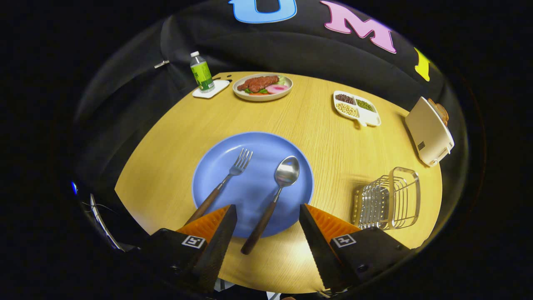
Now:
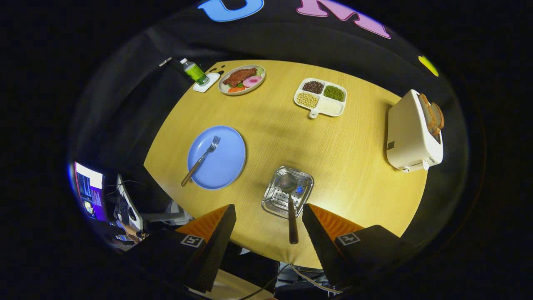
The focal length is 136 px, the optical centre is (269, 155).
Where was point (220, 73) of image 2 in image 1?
[229, 80]
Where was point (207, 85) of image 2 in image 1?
[214, 91]
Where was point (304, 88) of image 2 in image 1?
[339, 99]
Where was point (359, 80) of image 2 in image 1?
[372, 95]
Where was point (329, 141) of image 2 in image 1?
[382, 148]
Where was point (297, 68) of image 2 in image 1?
[317, 82]
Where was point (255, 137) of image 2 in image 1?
[308, 148]
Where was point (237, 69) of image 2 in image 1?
[252, 77]
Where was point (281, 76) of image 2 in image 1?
[306, 87]
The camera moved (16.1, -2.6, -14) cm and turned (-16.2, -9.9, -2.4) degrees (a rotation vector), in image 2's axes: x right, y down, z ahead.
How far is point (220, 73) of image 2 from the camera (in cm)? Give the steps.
Match in image 1: (229, 80)
Lens distortion: too large to triangulate
Estimated depth: about 51.5 cm
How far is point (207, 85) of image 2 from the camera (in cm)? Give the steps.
Match in image 1: (214, 91)
Lens distortion: too large to triangulate
Estimated depth: about 49.5 cm
